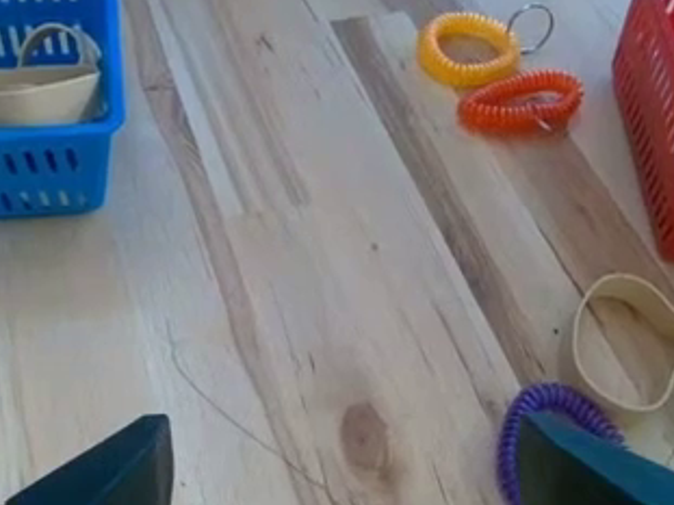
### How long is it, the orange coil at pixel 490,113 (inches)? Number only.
2.4

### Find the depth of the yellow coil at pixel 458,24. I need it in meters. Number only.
0.366

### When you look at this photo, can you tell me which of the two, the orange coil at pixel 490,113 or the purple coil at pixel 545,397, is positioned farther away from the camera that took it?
orange coil

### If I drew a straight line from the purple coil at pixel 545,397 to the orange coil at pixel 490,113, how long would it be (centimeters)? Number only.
14.5

